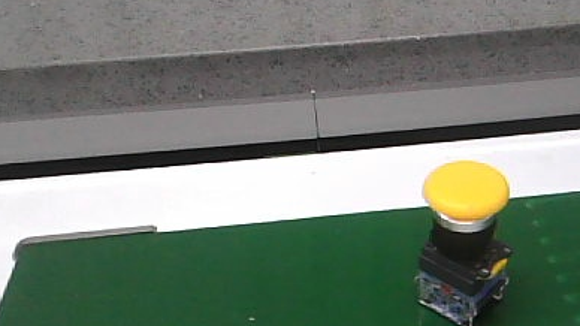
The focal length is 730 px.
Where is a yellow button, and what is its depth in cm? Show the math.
Pixel: (464, 189)
Edges: (423, 190), (508, 190)
Apparent span = 508 − 423 = 85 px
Actual span ≈ 3.6 cm
Depth = focal length × actual span / apparent span = 730 × 3.6 / 85 = 30.9 cm
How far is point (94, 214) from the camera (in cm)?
54.2
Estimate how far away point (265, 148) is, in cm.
59.8
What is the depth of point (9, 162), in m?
0.580
